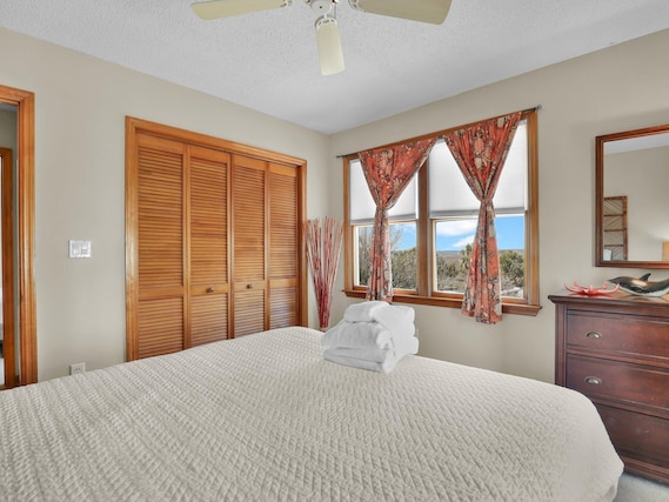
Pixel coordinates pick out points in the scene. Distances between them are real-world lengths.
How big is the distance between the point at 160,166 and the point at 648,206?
3.30 metres

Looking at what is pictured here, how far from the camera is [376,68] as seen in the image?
94.6 inches

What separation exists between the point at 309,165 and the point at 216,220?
1188 mm

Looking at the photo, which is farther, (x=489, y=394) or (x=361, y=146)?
(x=361, y=146)

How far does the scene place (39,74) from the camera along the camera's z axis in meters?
2.15

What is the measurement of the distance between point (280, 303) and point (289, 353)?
1713 millimetres

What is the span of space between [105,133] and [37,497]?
2289 mm

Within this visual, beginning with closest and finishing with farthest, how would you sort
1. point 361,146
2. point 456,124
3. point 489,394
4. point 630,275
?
1. point 489,394
2. point 630,275
3. point 456,124
4. point 361,146

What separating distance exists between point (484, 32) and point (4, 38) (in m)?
2.78

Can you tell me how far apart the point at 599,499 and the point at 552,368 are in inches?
63.1

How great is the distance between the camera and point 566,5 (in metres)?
1.75

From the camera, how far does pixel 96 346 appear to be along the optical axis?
92.2 inches

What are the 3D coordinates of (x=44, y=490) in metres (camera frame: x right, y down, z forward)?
(-0.62, 0.52, 0.76)

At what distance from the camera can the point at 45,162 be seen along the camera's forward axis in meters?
2.16

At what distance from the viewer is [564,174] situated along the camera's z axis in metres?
2.27

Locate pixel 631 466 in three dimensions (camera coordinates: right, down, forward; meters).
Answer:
(1.56, 1.13, 1.73)

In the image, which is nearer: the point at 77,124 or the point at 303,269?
the point at 77,124

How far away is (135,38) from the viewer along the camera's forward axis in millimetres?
2120

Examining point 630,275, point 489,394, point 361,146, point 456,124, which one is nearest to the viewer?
point 489,394

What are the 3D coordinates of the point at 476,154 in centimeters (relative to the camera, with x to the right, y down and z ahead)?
(110, -74, 261)

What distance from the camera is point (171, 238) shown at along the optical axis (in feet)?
8.92

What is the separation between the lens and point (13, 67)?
2.08 meters

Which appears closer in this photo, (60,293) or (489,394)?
(489,394)
